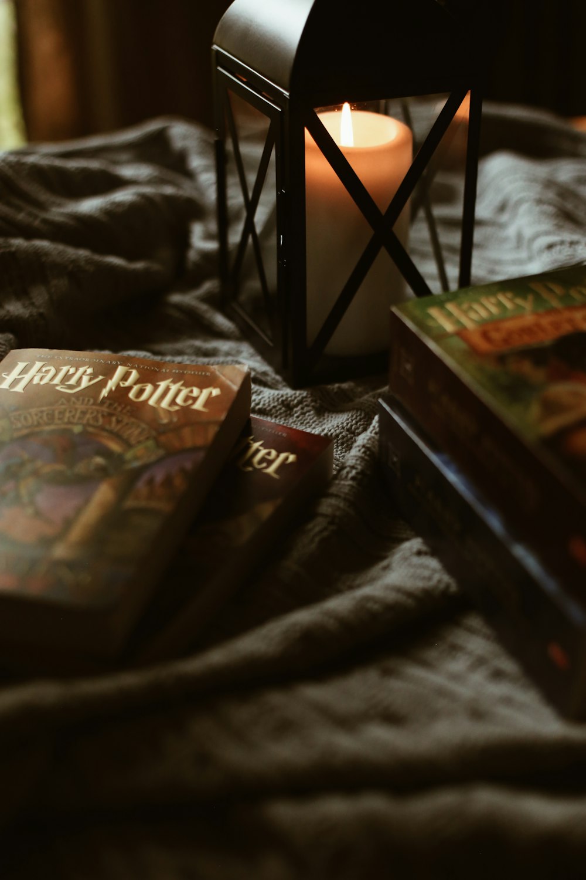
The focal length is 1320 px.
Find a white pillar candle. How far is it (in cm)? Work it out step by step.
Pixel: (352, 230)
Opposite edges: (345, 353), (361, 112)
Size in pixels = sqrt((361 - 345)^2 + (353 - 112)^2) = 242 px
True size ≈ 14.5 cm
Depth = focal length * true size / size in pixels = 1320 * 14.5 / 242 = 79.1 cm
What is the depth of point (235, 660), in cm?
61.9
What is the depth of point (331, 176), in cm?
77.4
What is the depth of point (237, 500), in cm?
68.4
